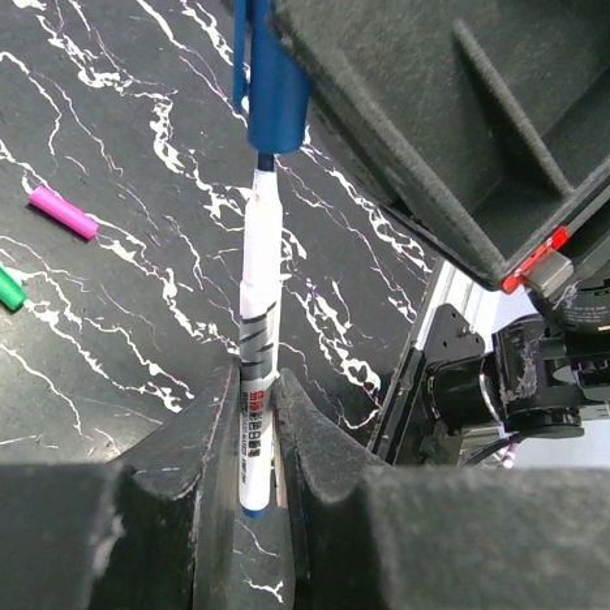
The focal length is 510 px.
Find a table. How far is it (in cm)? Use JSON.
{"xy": [50, 391], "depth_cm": 28.1}
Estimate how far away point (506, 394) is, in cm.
37.5
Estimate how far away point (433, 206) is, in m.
0.105
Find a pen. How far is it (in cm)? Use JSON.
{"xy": [260, 326], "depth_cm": 12.4}
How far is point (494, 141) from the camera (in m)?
0.111
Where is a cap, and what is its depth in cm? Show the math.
Position in the image: (274, 78)
Endpoints: (233, 77), (305, 77)
Apparent size = 305 - 233 = 72 px
True size ≈ 1.3 cm
Depth = focal length × true size / apparent size = 510 × 1.3 / 72 = 9.2 cm
